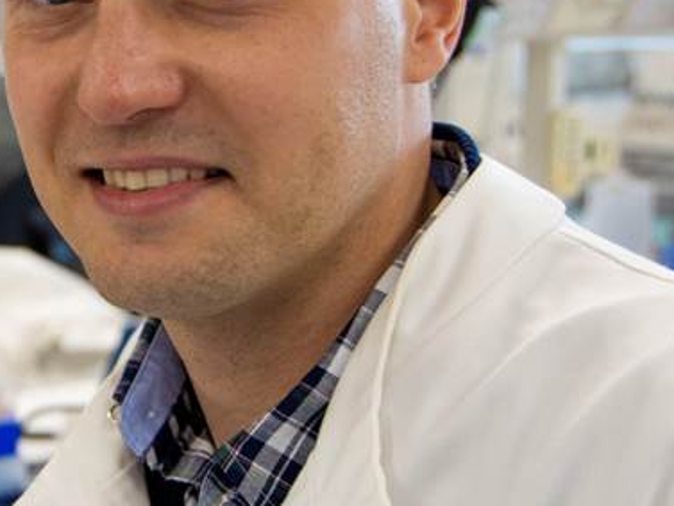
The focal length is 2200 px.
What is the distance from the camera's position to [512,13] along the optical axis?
2.73 meters

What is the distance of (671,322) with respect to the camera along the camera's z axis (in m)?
1.22

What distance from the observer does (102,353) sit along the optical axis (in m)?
3.33

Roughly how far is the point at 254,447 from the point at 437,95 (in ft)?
5.27

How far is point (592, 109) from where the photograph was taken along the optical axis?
418 centimetres

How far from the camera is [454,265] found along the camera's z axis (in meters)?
1.30

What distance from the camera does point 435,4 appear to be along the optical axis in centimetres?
132

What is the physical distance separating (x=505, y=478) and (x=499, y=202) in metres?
0.19

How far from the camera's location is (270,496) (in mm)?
1351

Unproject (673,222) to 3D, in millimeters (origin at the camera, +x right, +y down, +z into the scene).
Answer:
(563, -52, 3919)

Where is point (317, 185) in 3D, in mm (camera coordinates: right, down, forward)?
(-11, -38, 1237)

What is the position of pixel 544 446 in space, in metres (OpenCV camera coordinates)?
(0.11, 0.10, 1.20)

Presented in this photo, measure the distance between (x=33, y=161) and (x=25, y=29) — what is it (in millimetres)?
79

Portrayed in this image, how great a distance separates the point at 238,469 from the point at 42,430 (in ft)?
5.20

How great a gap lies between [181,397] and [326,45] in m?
0.34

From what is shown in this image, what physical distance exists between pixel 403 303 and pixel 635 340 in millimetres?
145

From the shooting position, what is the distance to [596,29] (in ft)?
9.37

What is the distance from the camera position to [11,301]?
363cm
